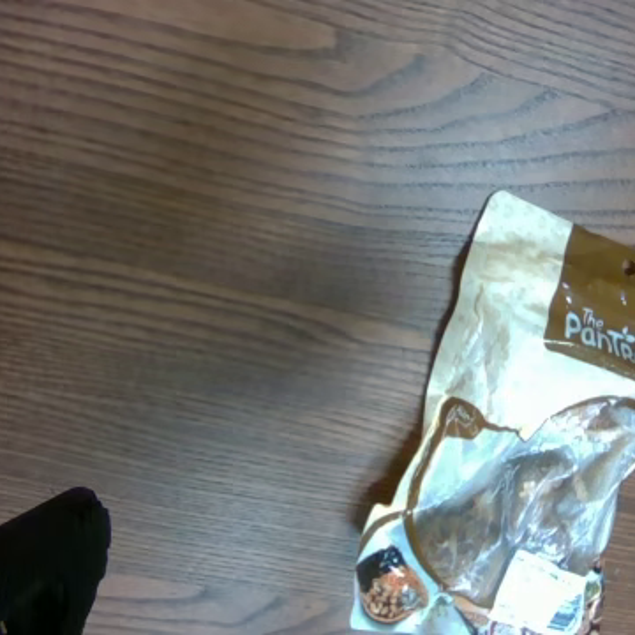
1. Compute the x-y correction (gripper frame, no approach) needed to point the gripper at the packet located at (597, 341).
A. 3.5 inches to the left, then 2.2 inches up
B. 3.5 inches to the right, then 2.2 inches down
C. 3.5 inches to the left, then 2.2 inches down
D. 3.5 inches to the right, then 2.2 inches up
B.
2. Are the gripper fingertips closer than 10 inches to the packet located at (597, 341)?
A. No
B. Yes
B.
